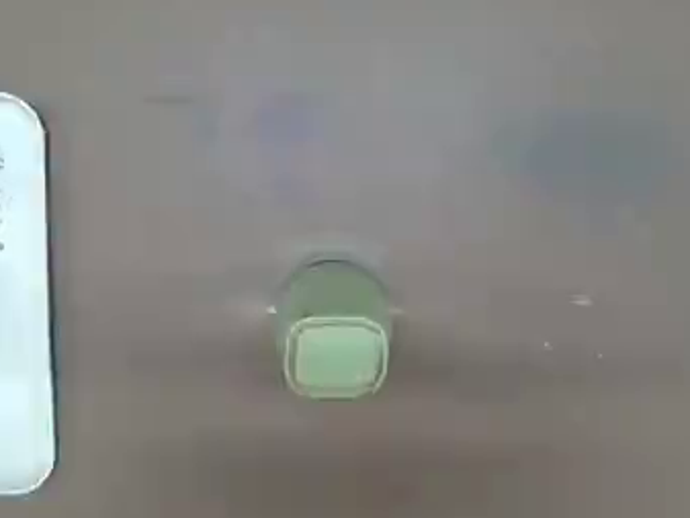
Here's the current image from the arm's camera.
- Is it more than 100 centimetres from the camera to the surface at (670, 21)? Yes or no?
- No.
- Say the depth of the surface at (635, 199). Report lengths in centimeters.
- Around 59.8 centimetres.
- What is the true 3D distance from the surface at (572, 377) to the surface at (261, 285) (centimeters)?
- Around 24.6 centimetres.
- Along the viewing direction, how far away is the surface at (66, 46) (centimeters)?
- Around 57.9 centimetres.
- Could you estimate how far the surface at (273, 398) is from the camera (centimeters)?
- Around 60.0 centimetres.
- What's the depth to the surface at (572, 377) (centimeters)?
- Around 60.6 centimetres.
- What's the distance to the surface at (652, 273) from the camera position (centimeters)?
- Around 60.2 centimetres.
